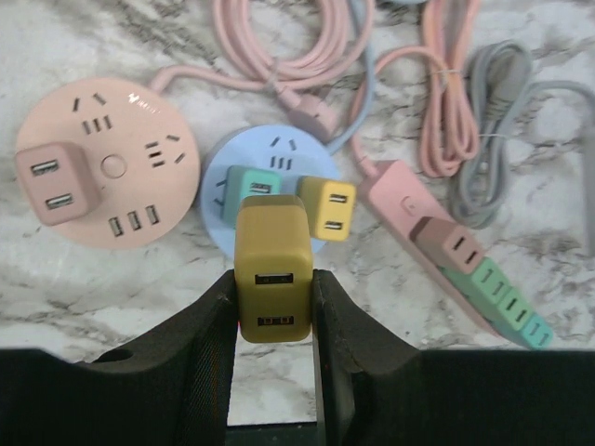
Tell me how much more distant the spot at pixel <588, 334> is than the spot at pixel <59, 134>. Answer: about 26.2 cm
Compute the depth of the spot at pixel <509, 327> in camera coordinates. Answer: about 35.3 cm
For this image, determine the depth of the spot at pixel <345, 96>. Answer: about 33.2 cm
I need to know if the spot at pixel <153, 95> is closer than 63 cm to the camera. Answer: yes
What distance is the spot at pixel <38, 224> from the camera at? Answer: about 26.9 cm
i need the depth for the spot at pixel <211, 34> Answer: about 28.9 cm
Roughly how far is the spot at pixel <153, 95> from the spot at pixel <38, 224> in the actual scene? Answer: about 11.8 cm
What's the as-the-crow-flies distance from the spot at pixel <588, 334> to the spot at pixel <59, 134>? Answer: about 60.6 cm
